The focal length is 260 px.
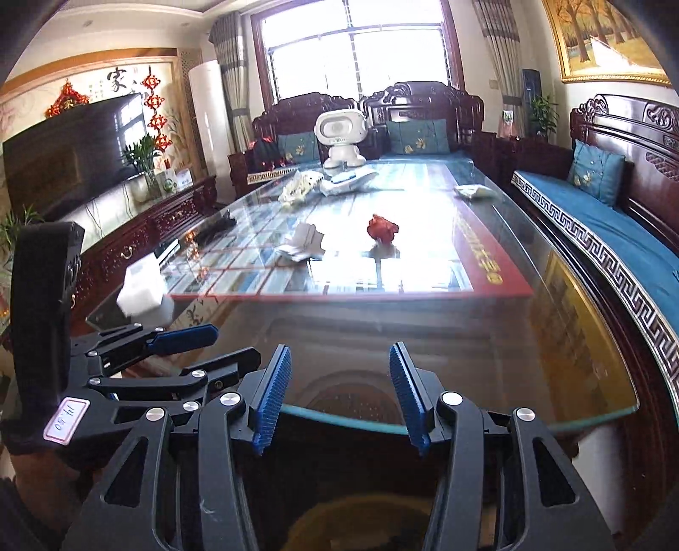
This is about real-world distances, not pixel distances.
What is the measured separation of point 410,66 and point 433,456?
2761 millimetres

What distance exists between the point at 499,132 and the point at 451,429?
2446mm

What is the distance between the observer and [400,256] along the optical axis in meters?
0.415

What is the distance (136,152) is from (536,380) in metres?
2.614

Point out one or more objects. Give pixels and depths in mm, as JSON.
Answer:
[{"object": "TV cabinet", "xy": [140, 237], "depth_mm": 1327}, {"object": "white tissue box", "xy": [144, 295], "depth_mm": 370}, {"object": "white robot toy", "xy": [340, 138], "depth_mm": 1115}]

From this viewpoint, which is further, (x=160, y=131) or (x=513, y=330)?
(x=160, y=131)

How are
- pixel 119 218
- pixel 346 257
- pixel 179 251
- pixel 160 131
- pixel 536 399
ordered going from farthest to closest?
pixel 160 131 > pixel 119 218 > pixel 179 251 > pixel 346 257 > pixel 536 399

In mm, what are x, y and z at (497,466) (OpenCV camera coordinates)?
(50, 56, 54)

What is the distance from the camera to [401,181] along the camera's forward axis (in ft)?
2.723

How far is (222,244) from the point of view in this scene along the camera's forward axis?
1.876 ft

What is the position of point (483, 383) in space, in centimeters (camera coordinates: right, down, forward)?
(13.8, 9.4, 20.6)

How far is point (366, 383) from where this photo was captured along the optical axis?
0.233 meters

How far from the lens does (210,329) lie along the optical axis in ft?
0.609

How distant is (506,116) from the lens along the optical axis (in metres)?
1.399

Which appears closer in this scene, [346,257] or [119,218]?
[346,257]

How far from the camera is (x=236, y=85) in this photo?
197.7 centimetres

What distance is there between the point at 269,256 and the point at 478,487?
0.478 metres

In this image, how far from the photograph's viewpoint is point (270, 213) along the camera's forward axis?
0.707 metres
